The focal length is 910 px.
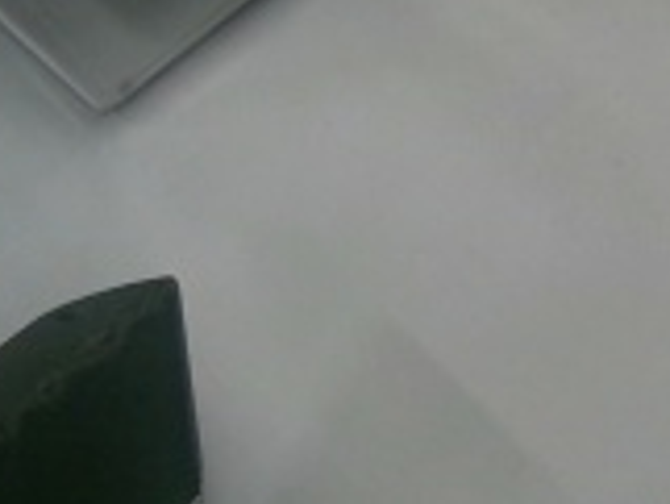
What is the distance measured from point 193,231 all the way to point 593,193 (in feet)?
0.175

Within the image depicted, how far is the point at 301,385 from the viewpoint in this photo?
117 millimetres

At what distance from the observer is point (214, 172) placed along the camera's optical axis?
130 millimetres

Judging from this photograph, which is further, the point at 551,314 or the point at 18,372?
the point at 551,314

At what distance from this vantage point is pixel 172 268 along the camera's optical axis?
4.95 inches

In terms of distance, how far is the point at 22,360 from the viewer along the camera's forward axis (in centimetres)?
7.8

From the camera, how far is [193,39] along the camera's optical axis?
0.138 meters

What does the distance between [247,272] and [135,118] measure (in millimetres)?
29

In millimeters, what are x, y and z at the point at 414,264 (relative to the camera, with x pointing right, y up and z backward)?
(11, -2, -120)

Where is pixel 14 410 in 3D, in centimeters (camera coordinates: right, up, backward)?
(-2.2, -1.1, -7.0)

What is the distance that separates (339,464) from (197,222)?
0.038 meters

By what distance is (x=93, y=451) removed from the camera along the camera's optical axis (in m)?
0.077

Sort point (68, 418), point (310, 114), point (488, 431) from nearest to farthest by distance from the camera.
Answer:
point (68, 418)
point (488, 431)
point (310, 114)

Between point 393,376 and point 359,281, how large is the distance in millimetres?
14

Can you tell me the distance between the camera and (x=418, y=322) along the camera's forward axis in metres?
0.117

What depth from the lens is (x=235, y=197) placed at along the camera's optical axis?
12.8cm

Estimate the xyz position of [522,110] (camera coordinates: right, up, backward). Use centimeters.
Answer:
(2.6, 2.0, -12.5)

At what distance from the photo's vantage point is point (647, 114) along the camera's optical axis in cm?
12.1

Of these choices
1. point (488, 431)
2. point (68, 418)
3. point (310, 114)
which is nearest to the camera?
point (68, 418)

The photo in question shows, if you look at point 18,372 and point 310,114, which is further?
point 310,114

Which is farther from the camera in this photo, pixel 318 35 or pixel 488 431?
pixel 318 35

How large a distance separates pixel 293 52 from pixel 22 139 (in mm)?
38
